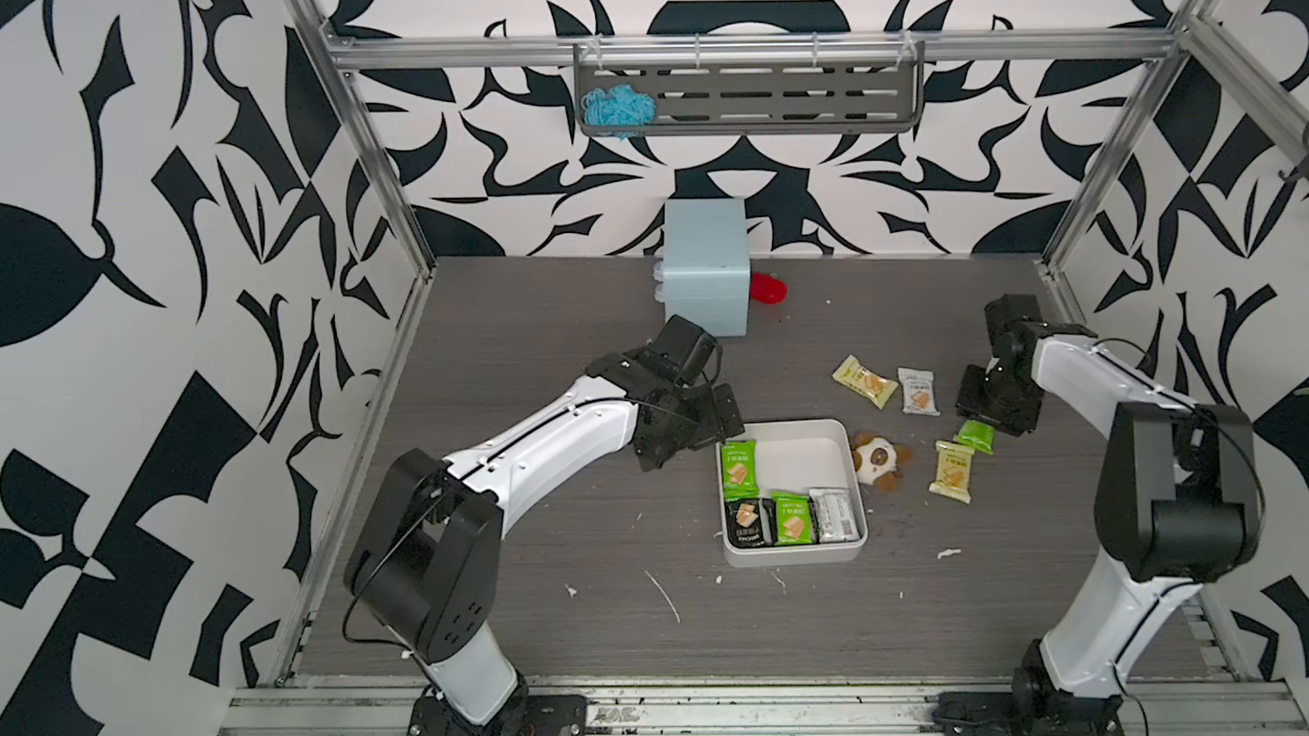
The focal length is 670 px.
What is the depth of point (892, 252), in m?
1.250
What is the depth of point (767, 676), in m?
0.797
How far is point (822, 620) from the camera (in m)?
0.833
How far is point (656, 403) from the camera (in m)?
0.631
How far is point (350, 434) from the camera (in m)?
1.023
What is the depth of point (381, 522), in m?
0.471
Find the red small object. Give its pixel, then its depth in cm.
(766, 289), 117.5 cm
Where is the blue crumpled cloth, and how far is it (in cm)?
(621, 110), 92.5 cm
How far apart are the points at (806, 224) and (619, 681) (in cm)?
79.7
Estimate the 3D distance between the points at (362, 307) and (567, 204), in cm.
37.5
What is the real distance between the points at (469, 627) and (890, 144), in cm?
92.6
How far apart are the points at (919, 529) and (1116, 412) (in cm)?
43.0
